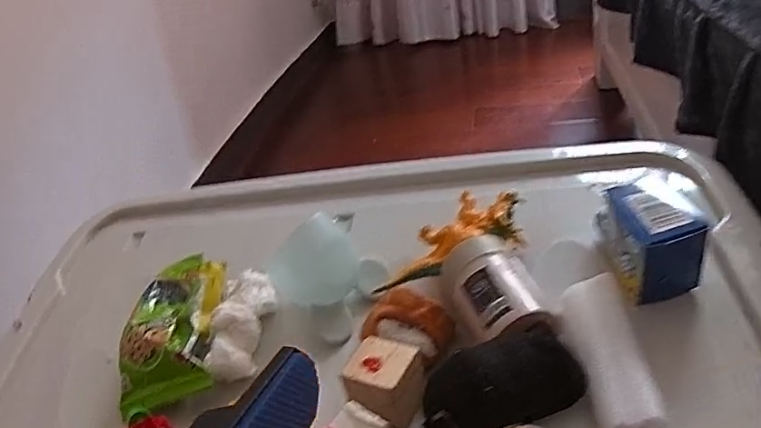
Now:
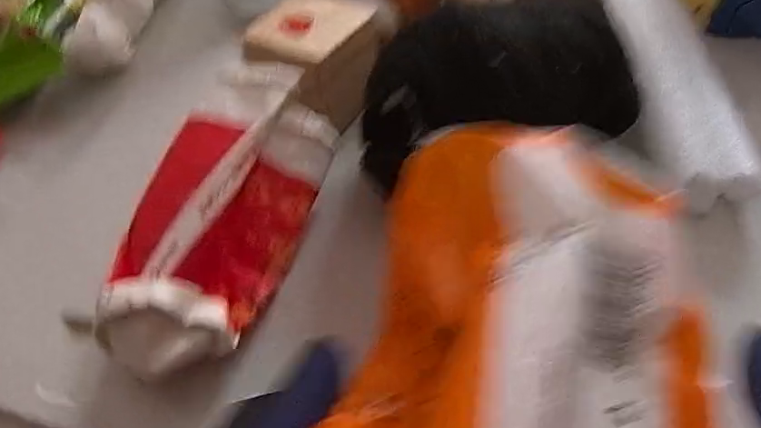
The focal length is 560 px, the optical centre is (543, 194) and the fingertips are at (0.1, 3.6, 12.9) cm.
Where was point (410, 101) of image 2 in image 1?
[447, 416]
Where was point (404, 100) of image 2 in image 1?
[443, 415]
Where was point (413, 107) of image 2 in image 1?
[448, 418]
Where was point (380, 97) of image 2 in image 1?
[430, 414]
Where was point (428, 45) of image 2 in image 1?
[452, 383]
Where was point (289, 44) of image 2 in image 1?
[370, 379]
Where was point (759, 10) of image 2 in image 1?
[676, 277]
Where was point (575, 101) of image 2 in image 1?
[540, 396]
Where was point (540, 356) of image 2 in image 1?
out of view
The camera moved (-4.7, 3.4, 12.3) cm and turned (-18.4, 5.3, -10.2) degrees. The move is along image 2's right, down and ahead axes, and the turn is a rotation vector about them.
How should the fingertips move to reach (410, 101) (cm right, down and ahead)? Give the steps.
In image 1: (447, 416)
Lens distortion: too large to triangulate
Estimated depth ≈ 13.7 cm
Right of the camera = (x − centre x) × depth / focal length = (410 − 543) × 13.7 / 560 = -3.3 cm
Down from the camera = (y − centre y) × depth / focal length = (101 − 194) × 13.7 / 560 = -2.3 cm
Offset = (right, down, depth) − fingertips = (-3.3, -2.3, 13.7) − (0.1, 3.6, 12.9) = (-3.4, -5.9, 0.8) cm
Between the fingers? no
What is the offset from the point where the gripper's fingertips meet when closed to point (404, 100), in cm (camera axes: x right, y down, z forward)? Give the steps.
In image 1: (443, 415)
Lens distortion: too large to triangulate
Estimated depth ≈ 13.7 cm
Right of the camera = (x − centre x) × depth / focal length = (404 − 543) × 13.7 / 560 = -3.4 cm
Down from the camera = (y − centre y) × depth / focal length = (100 − 194) × 13.7 / 560 = -2.3 cm
Offset = (right, down, depth) − fingertips = (-3.4, -2.3, 13.7) − (0.1, 3.6, 12.9) = (-3.5, -5.9, 0.8) cm
Between the fingers? no
